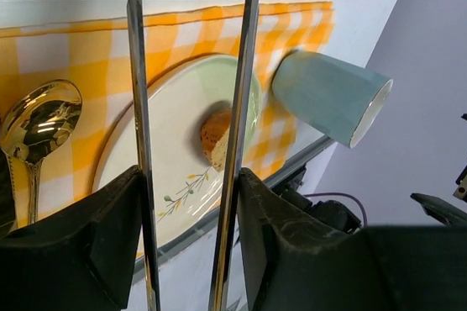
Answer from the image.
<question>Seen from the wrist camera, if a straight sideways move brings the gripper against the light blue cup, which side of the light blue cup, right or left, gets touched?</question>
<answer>left</answer>
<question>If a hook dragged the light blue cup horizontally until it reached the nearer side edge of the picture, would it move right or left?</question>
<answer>right</answer>
